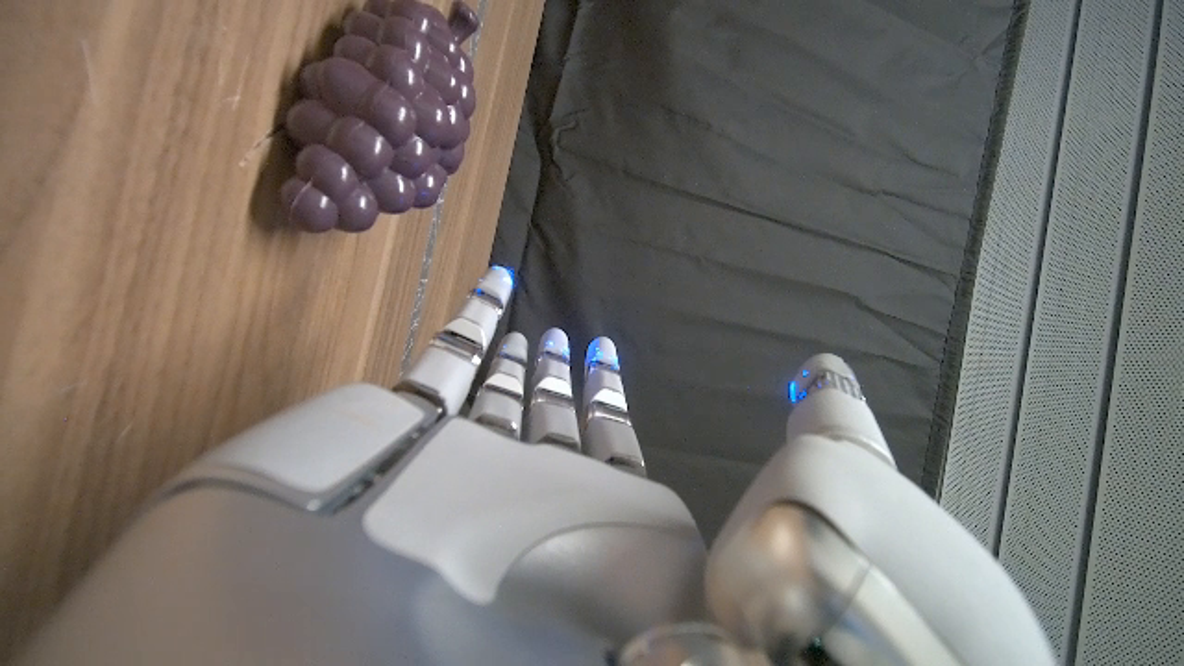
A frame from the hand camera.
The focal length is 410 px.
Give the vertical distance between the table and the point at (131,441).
It's 0.0 centimetres up.
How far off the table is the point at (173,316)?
It's 0.0 centimetres up.
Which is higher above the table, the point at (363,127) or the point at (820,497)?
The point at (820,497) is higher.
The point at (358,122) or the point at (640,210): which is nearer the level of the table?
It's the point at (358,122).
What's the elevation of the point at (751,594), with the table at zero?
It's 15.2 centimetres up.
